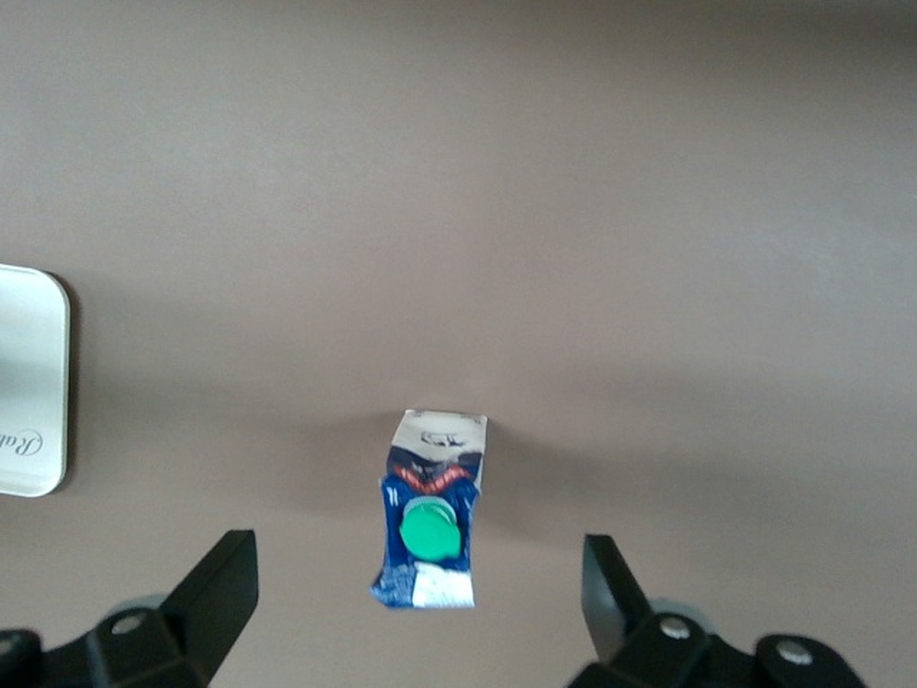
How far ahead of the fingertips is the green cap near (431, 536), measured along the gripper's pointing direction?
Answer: Approx. 7.0 in
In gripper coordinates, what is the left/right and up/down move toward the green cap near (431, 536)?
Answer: 0.3 in left, then 3.2 in down
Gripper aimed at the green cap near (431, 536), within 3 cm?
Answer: No
